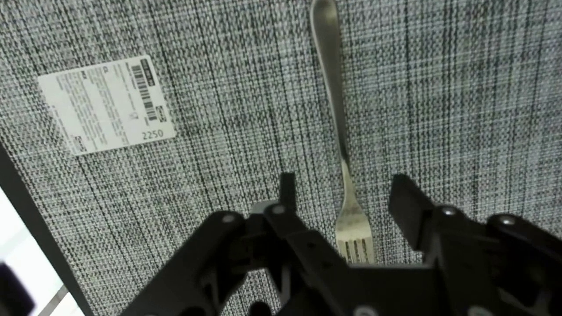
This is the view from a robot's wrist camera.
How wide must the gripper open to fit around the white label? [centimetres] No need to be exact. Digits only.
6
At what distance from the camera does the grey woven placemat appear? [centimetres] No need to be exact. Digits only.
18
